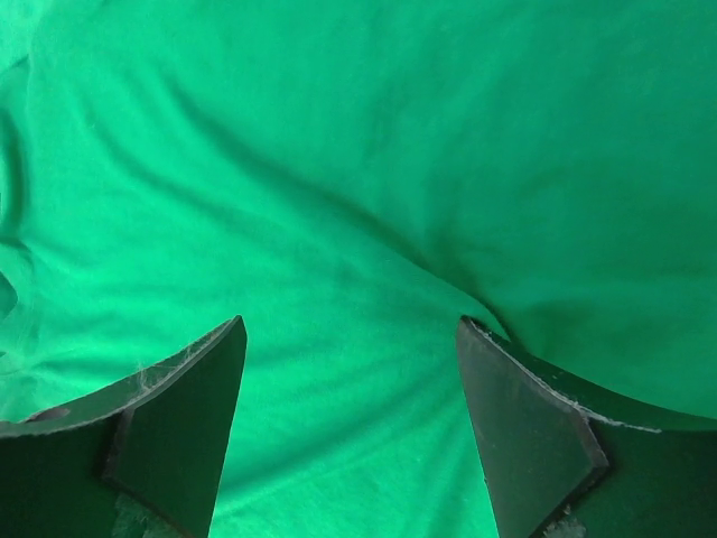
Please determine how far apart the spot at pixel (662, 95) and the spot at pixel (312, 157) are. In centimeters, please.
roughly 11.4 centimetres

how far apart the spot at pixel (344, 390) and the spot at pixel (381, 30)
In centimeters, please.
About 13.9 centimetres apart.

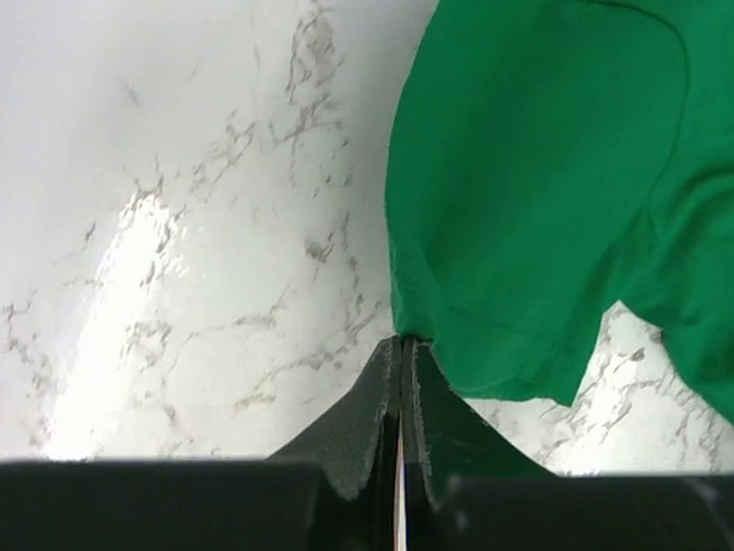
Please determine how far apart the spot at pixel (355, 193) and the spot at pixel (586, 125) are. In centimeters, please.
roughly 10.1 centimetres

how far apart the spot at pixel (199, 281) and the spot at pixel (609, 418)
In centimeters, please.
About 20.2 centimetres apart.

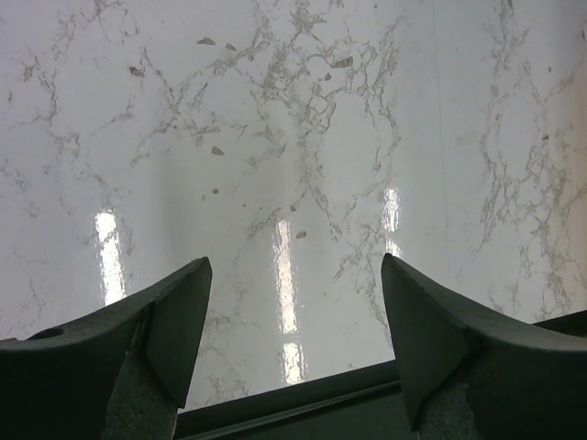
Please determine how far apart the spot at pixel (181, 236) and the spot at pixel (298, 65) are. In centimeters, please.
roughly 18.4 centimetres

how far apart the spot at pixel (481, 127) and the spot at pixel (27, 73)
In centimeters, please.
About 42.6 centimetres apart.

